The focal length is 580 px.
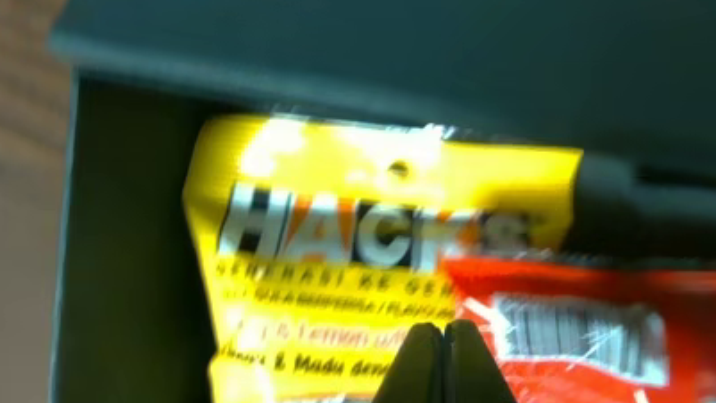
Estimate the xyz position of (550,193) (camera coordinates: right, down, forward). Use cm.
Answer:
(5.9, -0.2, 17.3)

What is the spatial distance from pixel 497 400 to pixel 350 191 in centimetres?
11.3

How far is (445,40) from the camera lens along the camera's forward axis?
0.11 meters

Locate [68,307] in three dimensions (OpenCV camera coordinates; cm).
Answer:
(-6.8, 2.5, 15.0)

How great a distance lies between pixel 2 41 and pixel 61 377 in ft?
0.47

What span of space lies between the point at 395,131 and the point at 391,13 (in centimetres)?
6.6

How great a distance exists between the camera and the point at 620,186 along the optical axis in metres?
0.17

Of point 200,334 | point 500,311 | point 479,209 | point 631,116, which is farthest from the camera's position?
point 200,334

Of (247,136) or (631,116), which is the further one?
(247,136)

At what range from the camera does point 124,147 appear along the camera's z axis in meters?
0.15

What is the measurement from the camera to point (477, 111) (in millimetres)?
102

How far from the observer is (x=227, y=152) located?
0.587 ft

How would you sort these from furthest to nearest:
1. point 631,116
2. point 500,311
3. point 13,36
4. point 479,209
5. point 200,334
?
point 13,36
point 200,334
point 479,209
point 500,311
point 631,116

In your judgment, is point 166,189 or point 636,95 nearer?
point 636,95

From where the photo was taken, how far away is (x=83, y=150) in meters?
0.14

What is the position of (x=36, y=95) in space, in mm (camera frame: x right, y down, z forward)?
(-119, -40, 231)

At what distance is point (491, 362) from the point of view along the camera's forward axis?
77 mm

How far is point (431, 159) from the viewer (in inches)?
6.77

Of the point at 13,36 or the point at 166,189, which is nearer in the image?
the point at 166,189

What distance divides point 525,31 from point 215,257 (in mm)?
110

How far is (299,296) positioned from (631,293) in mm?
92

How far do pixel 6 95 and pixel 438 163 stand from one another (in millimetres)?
172

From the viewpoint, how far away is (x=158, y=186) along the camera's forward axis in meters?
0.17
